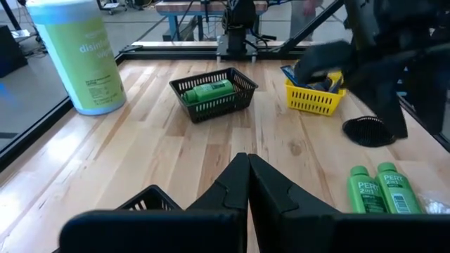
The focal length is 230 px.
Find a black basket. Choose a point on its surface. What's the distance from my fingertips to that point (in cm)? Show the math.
Where the fingertips would meet: at (247, 168), depth ≈ 11.0 cm
Black basket: at (202, 111), depth ≈ 43.3 cm
Ahead = object depth - fingertip depth = 43.3 - 11.0 = 32.3 cm
Right of the fingertips ≈ -5.6 cm
Down from the fingertips ≈ -5.2 cm
Distance = sqrt(ahead^2 + right^2 + down^2) = sqrt(32.3^2 + (-5.6)^2 + (-5.2)^2) = 33.2 cm
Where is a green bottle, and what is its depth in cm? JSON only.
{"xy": [207, 91], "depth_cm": 45.9}
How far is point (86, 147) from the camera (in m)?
0.403
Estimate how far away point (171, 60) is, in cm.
72.4
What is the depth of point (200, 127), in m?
0.441
